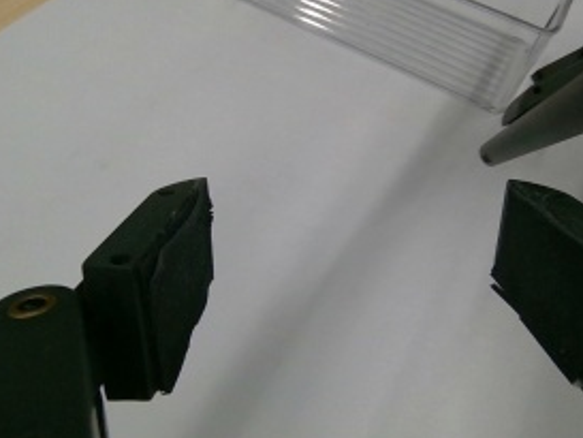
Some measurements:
### Tell me the distance between the camera and the surface at 487,105.
33.2 cm.

### How far is the surface at 485,246 from me, looking through this camera?
27.5 cm.

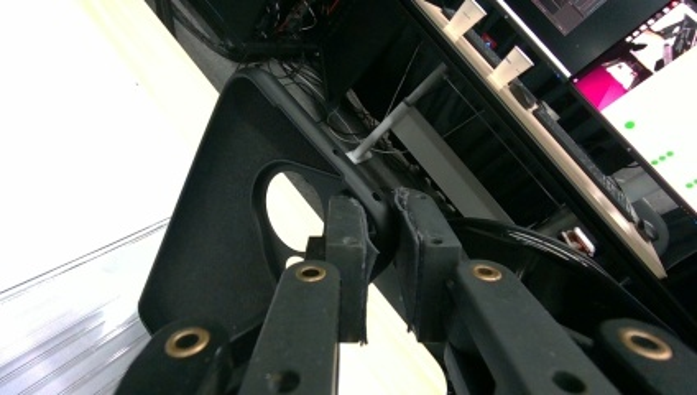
### Tell me the distance between the camera and the surface at 117,232.
22.6 cm.

### How far is the surface at 357,318 from me, looking through this camera?
7.7 cm.

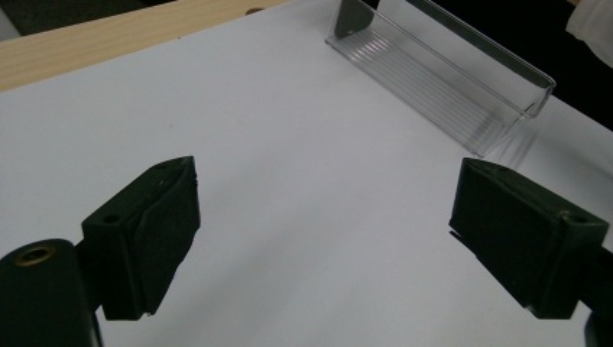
### Tell me the distance between the camera and the surface at 219,292.
22.3 cm.

### How far is the surface at 184,221 from me, looking through this camera?
8.2 cm.

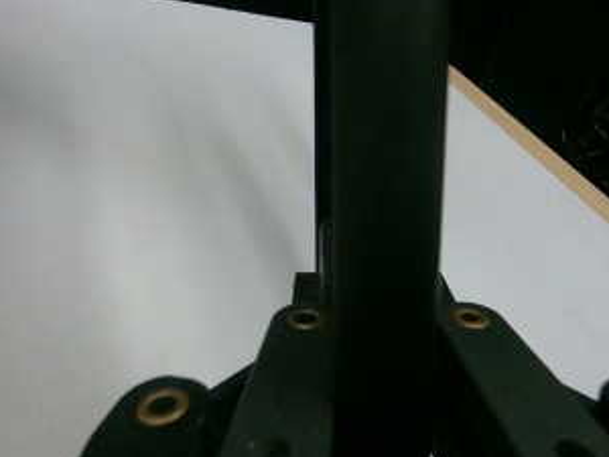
### Tell me the distance between the camera and the surface at 167,360.
18.4 cm.

### How far is the surface at 29,382 from me, looking through this camera?
16.5 cm.

